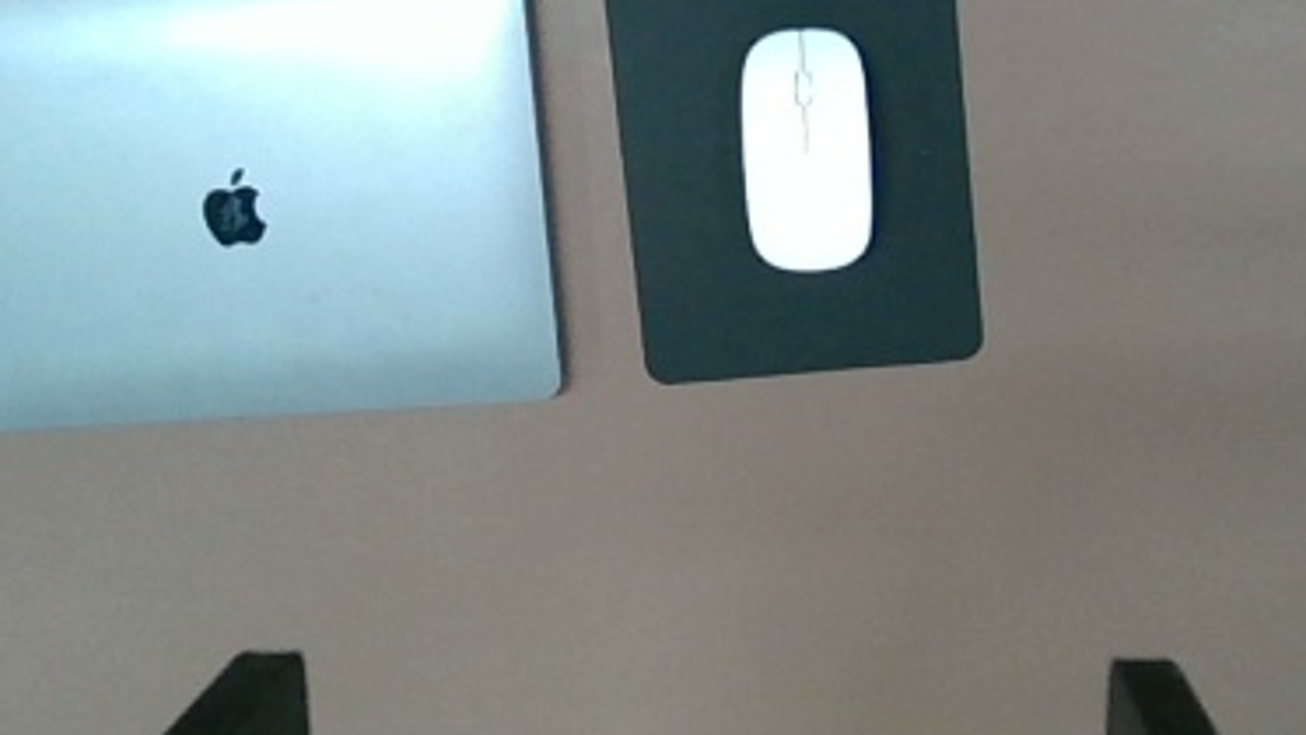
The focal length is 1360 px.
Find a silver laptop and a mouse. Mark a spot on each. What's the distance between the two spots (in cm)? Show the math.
Silver laptop: at (239, 197), depth ~ 64.8 cm
Mouse: at (807, 138), depth ~ 64.0 cm
Difference in the image plane ~ 27.3 cm
Depth difference = 64.8 - 64.0 = 0.8 cm
Straight-line distance = sqrt(difference in the image plane**2 + depth difference**2) = sqrt(27.3**2 + 0.8**2) = 27.3 cm
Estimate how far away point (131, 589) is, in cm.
68.5
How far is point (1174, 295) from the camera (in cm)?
65.0
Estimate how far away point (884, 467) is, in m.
0.67
